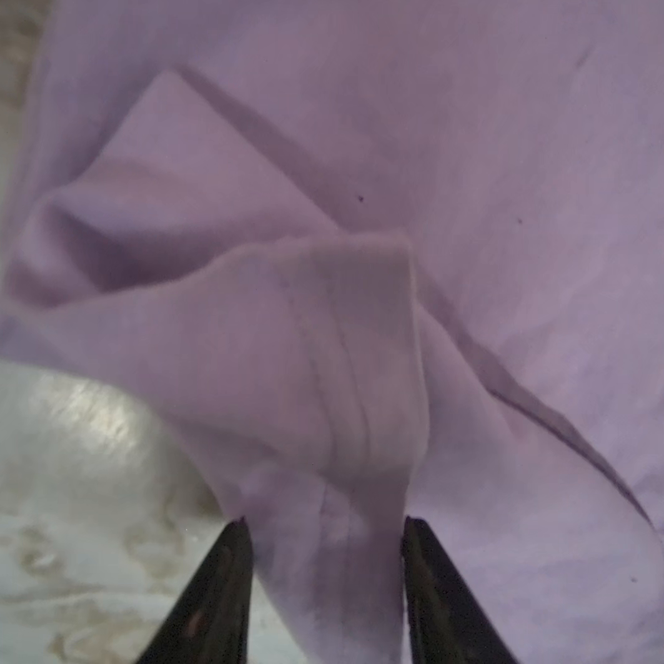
With 7 cm more along my pointing direction, would I still be short of the cloth at (444, 178)? True or false? False.
how to center the jaws on the cloth at (444, 178)? left or right, up or down, how much
Round it. 3 cm to the right and 7 cm up.
